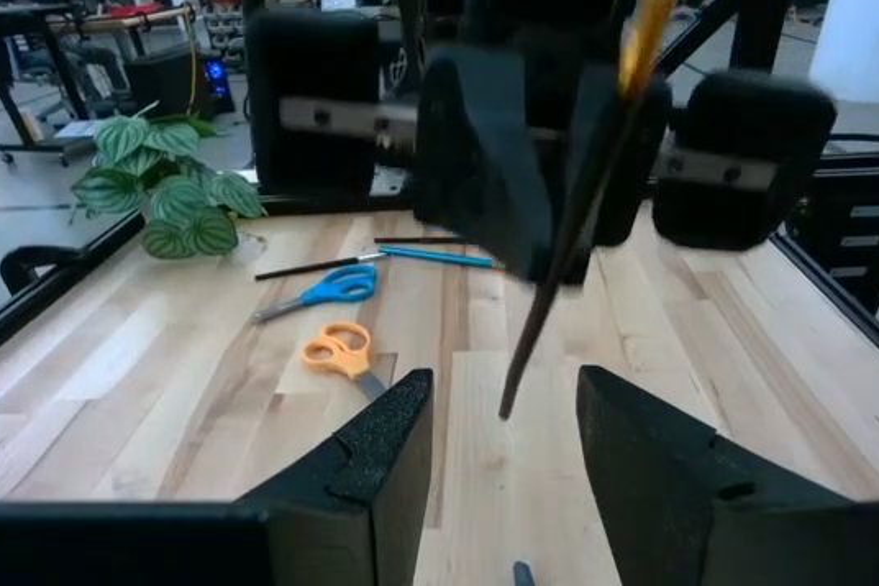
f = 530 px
The three-part move needed to put the fingertips on the thin dark brush at (560, 265) is one centimetre to the right, two centimetres up and one centimetre forward.
